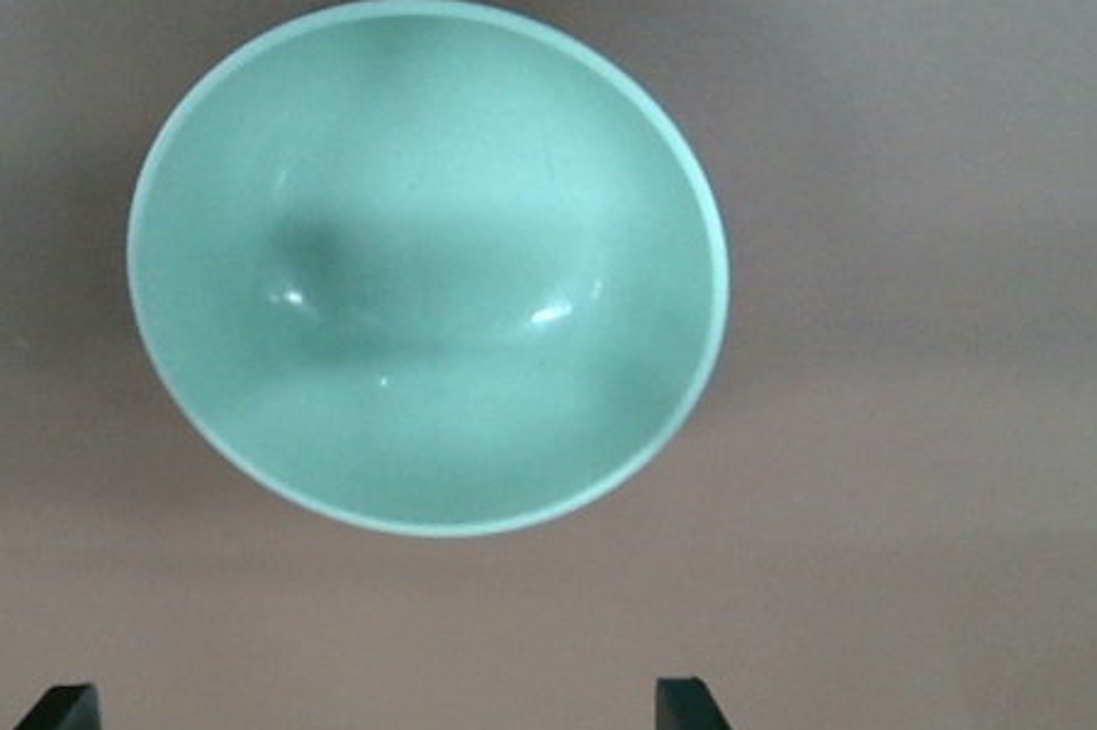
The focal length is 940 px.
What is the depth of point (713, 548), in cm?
31.1
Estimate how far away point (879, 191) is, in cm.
24.6
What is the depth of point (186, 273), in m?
0.234
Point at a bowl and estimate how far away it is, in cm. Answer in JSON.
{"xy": [426, 261], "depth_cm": 26.0}
